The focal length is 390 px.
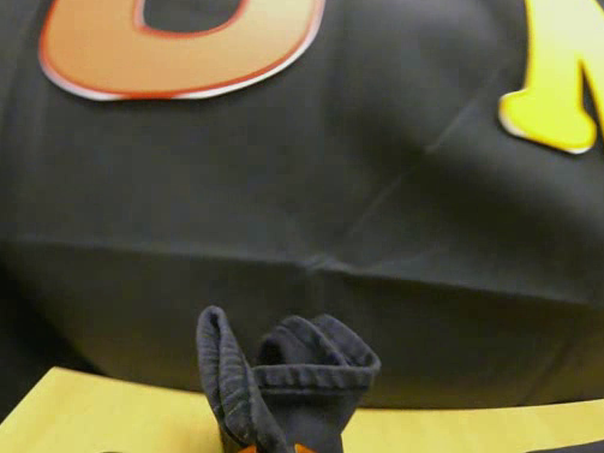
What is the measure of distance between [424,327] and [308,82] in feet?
1.010

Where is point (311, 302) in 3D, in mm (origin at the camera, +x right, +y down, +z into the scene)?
(10, 87, 383)

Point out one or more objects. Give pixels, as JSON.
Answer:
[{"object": "cuffs", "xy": [299, 375]}]

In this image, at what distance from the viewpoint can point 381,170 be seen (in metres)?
0.359

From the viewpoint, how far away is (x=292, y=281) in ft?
1.237

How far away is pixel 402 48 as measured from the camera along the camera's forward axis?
34.1cm

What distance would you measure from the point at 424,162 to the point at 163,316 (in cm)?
32.2

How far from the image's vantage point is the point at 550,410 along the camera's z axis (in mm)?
402

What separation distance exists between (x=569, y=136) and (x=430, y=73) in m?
0.170

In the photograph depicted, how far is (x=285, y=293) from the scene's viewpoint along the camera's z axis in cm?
38.0

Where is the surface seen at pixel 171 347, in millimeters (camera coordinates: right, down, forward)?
(-148, 151, 393)

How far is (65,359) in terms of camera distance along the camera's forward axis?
0.396 meters

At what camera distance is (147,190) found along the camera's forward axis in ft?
1.149

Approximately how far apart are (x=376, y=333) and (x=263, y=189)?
8.19 inches

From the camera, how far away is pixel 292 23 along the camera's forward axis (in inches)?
12.96
